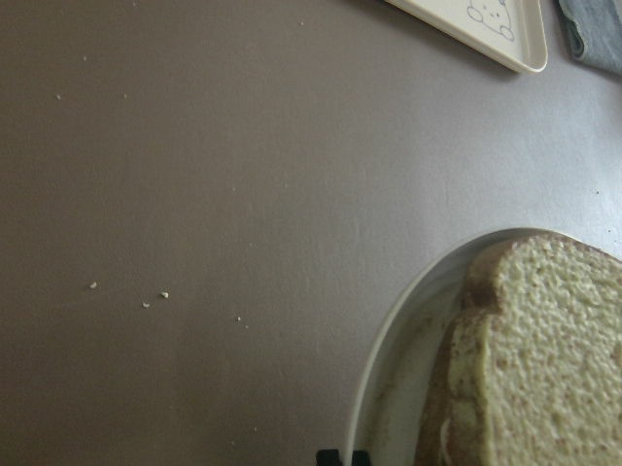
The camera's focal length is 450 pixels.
Q: Looking at this photo, is the surface at x=142, y=81 or the surface at x=573, y=232 farther from where the picture was taken?
A: surface at x=573, y=232
Q: distance camera the surface at x=90, y=386
Give it in centimeters. Just the number.
A: 17.0
Q: What's the distance to the surface at x=71, y=349 from the camera position? Give it in centimeters. Just the number.
A: 17.0
Q: What's the camera depth reading for the surface at x=413, y=376? Give it in centimeters. Just the number.
A: 18.7
Q: In this photo, does the surface at x=33, y=289 lie less than 41 cm from the point the shot was taken from? Return a boolean.
A: true
